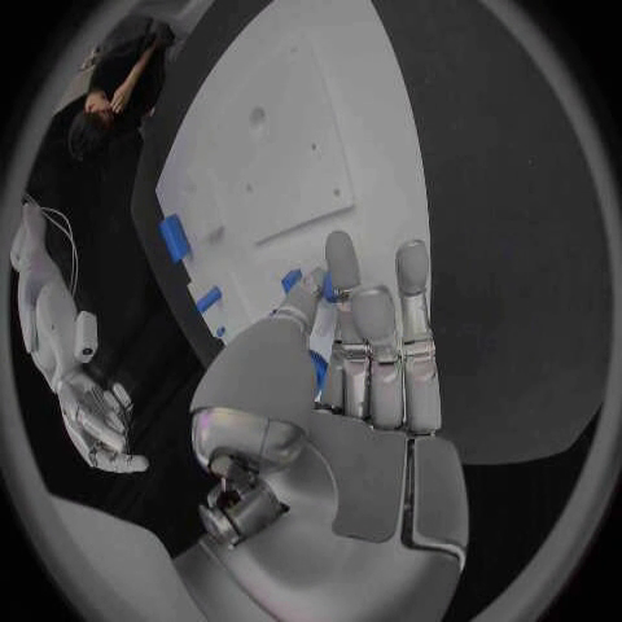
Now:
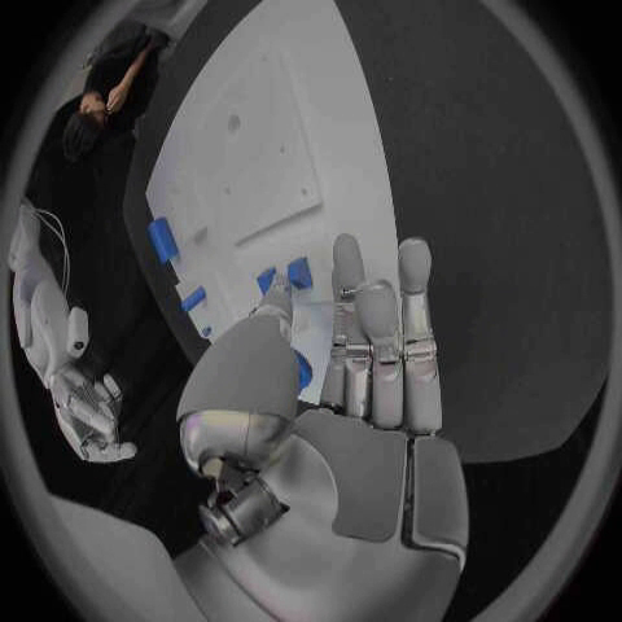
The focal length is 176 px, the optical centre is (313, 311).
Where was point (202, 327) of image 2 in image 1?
[216, 328]
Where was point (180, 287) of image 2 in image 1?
[192, 286]
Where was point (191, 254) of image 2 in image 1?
[205, 253]
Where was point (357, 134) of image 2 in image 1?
[392, 135]
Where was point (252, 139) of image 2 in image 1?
[278, 134]
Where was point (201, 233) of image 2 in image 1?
[217, 232]
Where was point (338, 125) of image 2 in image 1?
[373, 124]
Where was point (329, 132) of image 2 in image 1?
[363, 132]
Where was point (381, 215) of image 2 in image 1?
[414, 220]
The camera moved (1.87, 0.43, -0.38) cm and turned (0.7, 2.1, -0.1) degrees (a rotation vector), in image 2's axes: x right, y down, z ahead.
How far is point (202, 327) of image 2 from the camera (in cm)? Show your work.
Match in image 1: (216, 328)
Lens distortion: too large to triangulate
Depth by eye ≈ 30.4 cm
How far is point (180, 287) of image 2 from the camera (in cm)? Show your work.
Match in image 1: (192, 286)
Lens distortion: too large to triangulate
Depth by eye ≈ 28.0 cm
